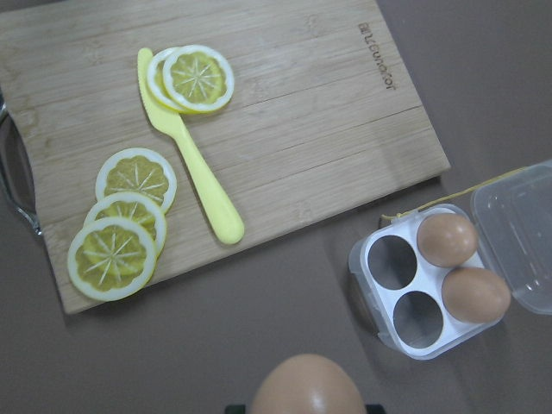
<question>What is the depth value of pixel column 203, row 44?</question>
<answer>35 cm</answer>
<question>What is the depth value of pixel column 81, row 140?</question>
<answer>31 cm</answer>
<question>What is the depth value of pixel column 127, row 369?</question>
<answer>29 cm</answer>
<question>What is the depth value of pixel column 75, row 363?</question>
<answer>29 cm</answer>
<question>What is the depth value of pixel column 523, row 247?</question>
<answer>31 cm</answer>
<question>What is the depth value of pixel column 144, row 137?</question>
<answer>32 cm</answer>
